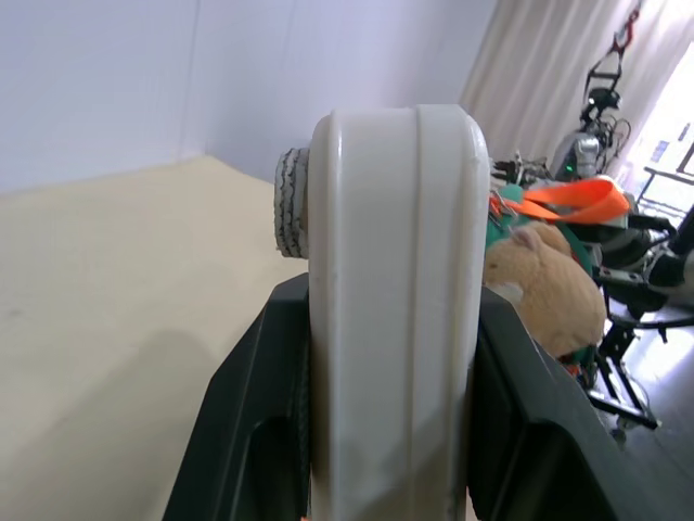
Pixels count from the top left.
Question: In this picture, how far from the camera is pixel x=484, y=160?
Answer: Around 0.066 meters

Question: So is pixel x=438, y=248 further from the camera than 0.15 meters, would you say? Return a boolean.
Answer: False

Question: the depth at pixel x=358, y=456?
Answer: Around 0.066 meters

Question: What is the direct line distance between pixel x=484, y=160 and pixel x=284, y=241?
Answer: Around 0.037 meters

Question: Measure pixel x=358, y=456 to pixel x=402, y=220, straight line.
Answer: Around 0.037 meters

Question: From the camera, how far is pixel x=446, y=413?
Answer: Around 0.065 meters

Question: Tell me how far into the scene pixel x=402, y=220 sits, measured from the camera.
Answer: Around 0.065 meters

